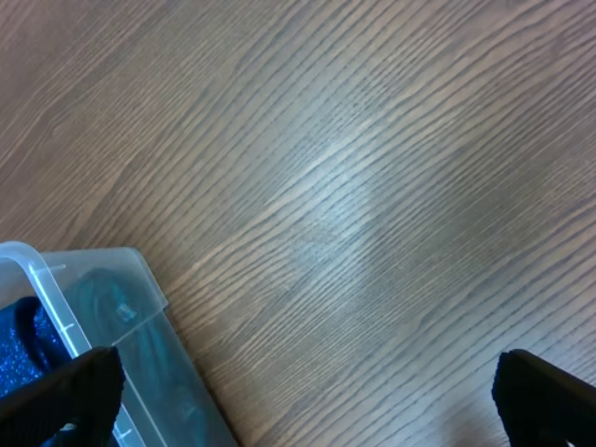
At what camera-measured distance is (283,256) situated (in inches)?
14.74

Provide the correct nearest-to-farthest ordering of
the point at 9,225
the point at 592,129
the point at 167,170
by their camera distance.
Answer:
the point at 592,129 < the point at 167,170 < the point at 9,225

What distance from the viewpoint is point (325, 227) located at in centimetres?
36.3

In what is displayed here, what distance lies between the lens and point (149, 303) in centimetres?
38.9

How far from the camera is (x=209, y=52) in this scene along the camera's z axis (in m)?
0.37

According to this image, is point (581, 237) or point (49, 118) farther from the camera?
point (49, 118)

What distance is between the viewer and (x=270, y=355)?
38.6 centimetres

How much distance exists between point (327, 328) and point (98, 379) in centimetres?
30.0

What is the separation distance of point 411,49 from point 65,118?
13.57 inches

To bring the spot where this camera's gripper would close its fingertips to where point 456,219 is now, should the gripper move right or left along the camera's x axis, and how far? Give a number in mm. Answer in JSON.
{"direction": "right", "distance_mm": 132}

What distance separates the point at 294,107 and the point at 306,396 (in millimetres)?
269

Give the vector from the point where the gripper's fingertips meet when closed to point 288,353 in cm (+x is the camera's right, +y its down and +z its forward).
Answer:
(-1.1, 8.8, 28.7)

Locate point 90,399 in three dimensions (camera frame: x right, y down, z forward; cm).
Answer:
(-4.2, 3.6, 8.3)

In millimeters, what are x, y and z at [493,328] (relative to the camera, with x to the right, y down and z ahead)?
(167, 89, 338)

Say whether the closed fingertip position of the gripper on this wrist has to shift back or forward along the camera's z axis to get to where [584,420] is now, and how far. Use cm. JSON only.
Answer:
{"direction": "back", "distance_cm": 3.0}

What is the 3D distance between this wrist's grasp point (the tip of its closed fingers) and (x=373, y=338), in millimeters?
284

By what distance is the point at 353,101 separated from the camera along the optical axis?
0.35 meters

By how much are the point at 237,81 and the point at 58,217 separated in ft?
0.78

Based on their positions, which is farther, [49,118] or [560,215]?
[49,118]

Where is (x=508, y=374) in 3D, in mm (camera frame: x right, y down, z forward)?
(48, 34, 89)

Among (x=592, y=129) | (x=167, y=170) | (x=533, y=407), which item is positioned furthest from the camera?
(x=167, y=170)

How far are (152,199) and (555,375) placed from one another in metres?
0.38

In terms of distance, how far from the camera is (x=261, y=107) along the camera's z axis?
0.37 m

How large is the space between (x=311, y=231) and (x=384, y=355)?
5.12 inches

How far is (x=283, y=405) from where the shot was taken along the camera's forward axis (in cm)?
38.7

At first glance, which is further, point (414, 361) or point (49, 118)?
point (49, 118)

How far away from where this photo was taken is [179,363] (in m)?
0.39
